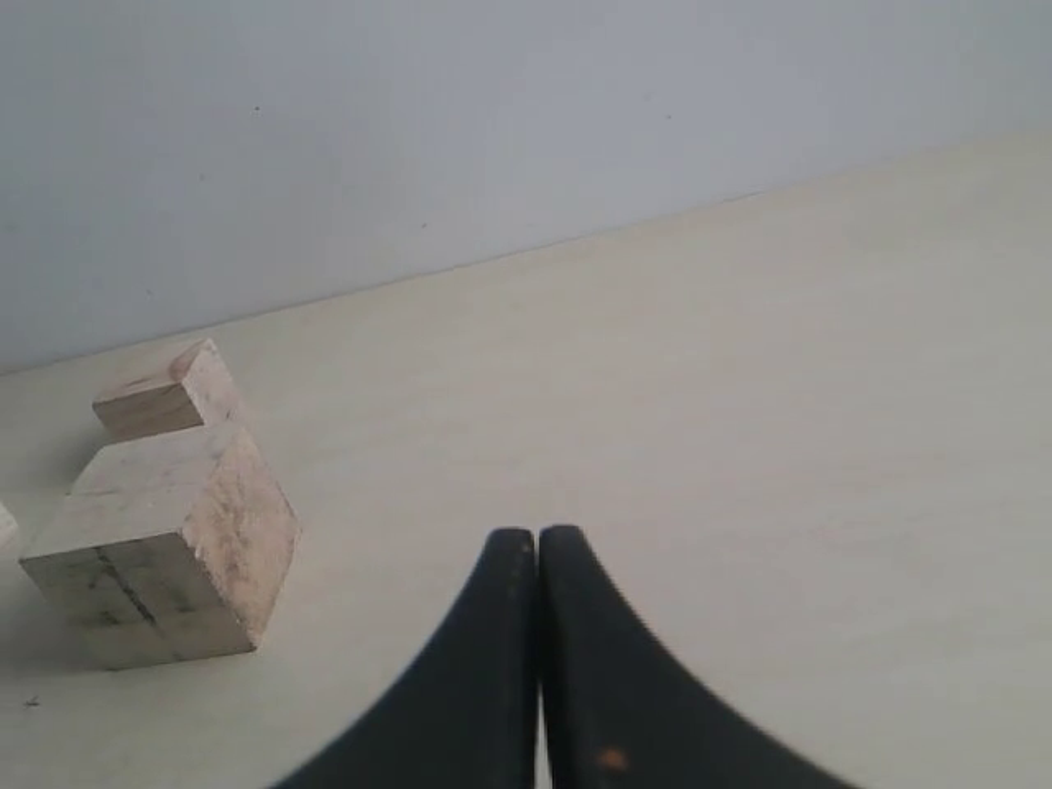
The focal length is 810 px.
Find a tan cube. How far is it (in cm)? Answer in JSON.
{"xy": [161, 558], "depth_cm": 35.0}
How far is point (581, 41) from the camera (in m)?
0.586
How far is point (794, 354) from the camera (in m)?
0.472
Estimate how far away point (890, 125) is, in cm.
63.6
